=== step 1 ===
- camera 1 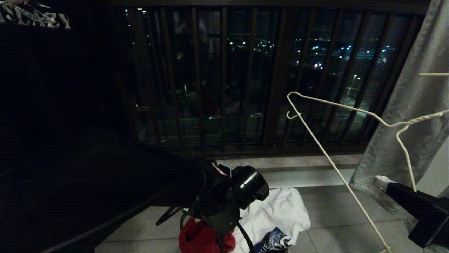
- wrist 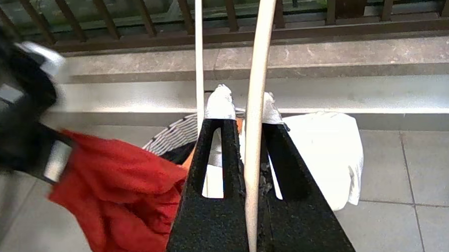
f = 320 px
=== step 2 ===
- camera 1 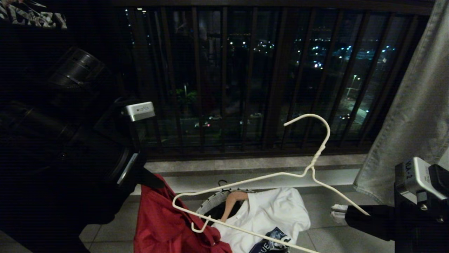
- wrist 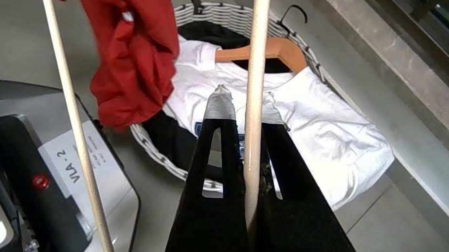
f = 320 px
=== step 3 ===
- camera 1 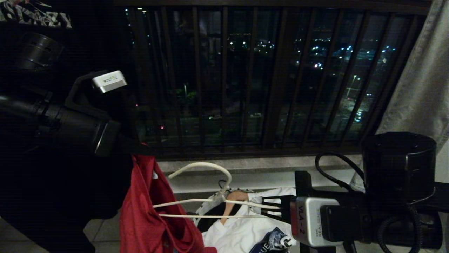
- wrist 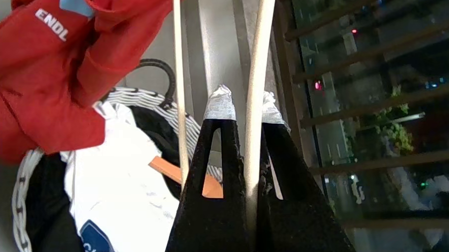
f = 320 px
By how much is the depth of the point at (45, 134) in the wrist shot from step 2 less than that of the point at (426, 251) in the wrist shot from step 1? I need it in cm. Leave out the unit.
21.6
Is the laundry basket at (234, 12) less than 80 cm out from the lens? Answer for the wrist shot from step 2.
Yes
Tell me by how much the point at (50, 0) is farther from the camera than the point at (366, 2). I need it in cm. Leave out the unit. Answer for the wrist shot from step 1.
12.3
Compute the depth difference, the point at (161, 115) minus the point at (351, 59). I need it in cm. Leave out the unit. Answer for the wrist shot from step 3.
-16.7
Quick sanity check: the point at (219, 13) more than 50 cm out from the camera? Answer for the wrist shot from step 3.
Yes
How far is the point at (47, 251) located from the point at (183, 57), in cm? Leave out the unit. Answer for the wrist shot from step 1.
76.7
